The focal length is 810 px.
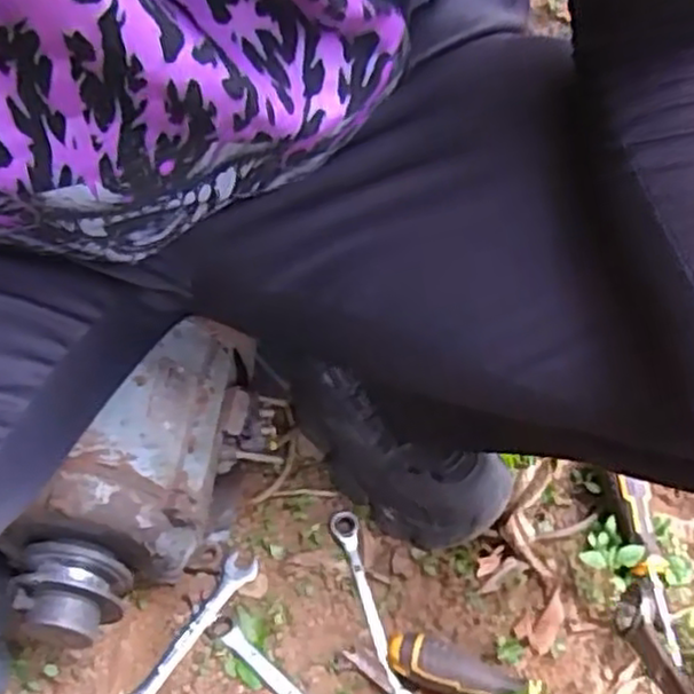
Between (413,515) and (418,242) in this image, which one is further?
(413,515)

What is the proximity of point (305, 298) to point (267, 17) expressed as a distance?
0.186 metres

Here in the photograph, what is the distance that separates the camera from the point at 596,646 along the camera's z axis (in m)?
0.578

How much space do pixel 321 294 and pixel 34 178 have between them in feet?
0.628

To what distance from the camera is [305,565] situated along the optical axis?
0.610 meters

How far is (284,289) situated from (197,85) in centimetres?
19.1

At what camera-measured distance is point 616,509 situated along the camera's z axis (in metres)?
0.621

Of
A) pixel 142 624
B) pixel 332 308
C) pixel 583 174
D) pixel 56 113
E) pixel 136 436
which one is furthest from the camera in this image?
pixel 142 624

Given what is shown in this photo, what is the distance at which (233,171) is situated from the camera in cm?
32.1

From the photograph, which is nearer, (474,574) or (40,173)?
(40,173)

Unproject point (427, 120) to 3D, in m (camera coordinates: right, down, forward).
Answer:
(0.039, -0.111, 0.407)

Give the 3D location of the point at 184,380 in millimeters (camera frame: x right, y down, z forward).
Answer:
(-111, 23, 543)

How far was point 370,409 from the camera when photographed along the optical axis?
613 millimetres

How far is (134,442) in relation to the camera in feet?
1.655

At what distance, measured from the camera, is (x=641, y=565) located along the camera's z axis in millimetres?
594

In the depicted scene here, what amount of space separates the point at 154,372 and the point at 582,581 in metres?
0.348

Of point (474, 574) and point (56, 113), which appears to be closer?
point (56, 113)

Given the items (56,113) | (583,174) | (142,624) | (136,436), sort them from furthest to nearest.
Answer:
(142,624) > (136,436) > (583,174) > (56,113)

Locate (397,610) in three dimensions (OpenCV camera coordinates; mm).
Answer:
(37, 194, 592)

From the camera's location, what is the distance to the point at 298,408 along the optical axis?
2.212ft

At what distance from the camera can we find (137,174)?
0.954ft

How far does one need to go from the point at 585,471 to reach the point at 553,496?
0.032 m

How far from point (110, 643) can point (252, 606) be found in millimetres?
106
